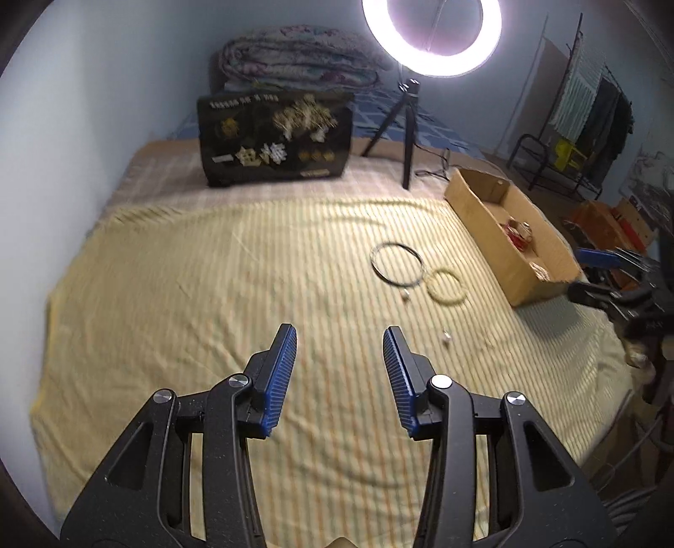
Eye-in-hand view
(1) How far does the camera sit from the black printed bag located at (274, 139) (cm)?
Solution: Roughly 34.8cm.
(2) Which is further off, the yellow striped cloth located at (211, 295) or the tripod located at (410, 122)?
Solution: The tripod.
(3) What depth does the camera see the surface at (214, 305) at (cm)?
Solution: Roughly 23.6cm.
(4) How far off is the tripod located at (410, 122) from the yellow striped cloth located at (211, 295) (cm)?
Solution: Roughly 41.6cm.
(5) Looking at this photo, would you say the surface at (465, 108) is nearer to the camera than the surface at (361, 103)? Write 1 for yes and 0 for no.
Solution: 0
